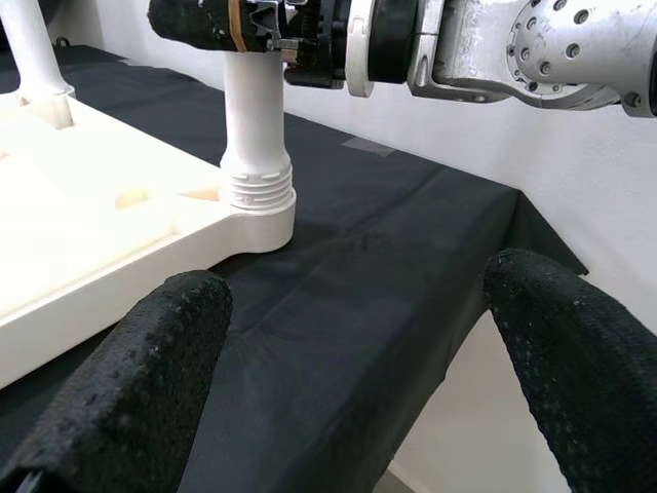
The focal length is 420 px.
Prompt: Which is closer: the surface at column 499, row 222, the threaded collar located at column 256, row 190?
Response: The threaded collar located at column 256, row 190

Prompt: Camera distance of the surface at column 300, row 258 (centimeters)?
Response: 30.7 cm

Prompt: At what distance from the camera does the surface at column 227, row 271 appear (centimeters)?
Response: 28.6 cm

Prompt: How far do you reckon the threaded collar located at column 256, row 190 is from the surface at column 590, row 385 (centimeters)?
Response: 24.7 cm

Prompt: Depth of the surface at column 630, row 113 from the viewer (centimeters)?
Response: 16.8 cm

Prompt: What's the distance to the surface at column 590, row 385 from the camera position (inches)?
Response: 2.6 in

